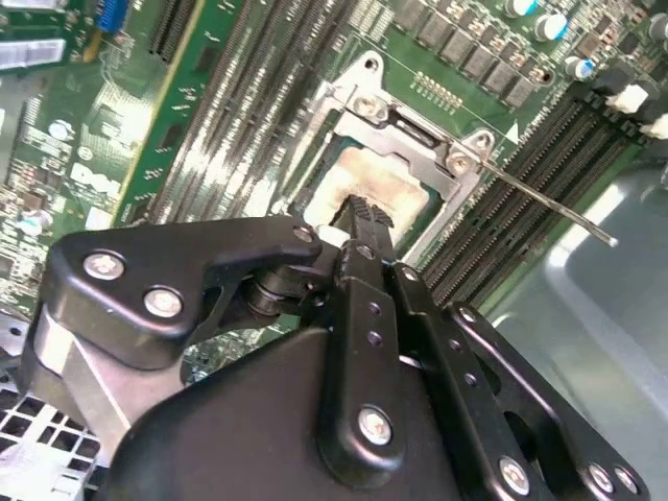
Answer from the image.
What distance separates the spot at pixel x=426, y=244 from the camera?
19 cm
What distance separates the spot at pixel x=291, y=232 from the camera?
11 cm
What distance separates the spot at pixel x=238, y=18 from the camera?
14 cm
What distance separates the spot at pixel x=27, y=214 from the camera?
18 cm
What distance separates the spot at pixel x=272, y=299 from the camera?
11 cm
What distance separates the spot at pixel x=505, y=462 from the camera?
7 cm
